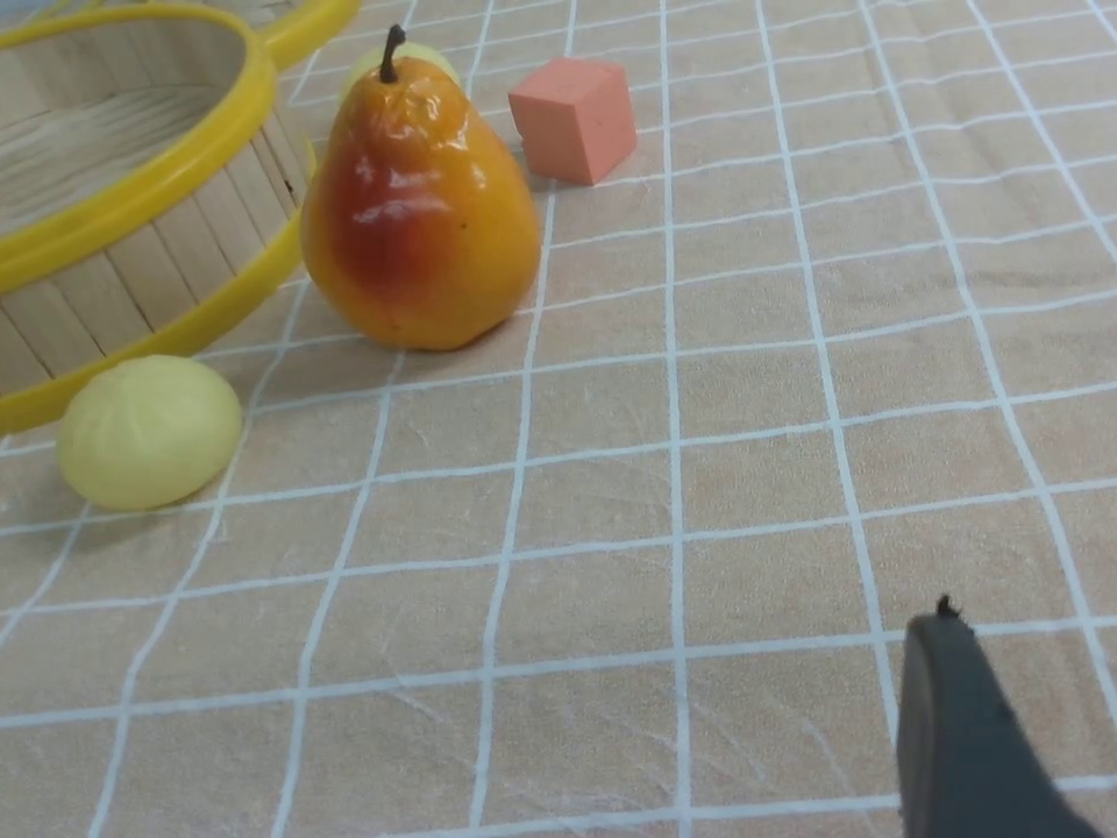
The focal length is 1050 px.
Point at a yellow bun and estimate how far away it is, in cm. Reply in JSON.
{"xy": [148, 432], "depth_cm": 31.7}
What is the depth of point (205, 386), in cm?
33.4
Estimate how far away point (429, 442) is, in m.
0.332
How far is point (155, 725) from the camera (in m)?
0.273
